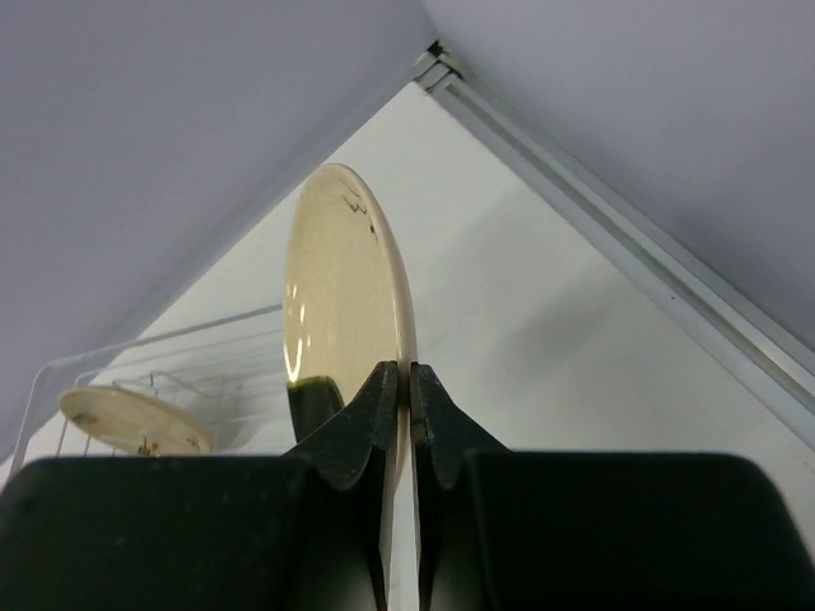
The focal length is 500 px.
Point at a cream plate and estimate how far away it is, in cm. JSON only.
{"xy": [129, 420], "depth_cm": 50.8}
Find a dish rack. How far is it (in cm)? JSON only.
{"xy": [219, 369], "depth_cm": 57.7}
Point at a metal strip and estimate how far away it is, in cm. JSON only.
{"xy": [740, 336], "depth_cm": 36.1}
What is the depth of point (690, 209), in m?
0.363
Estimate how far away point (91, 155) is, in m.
0.524
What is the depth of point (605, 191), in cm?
45.3
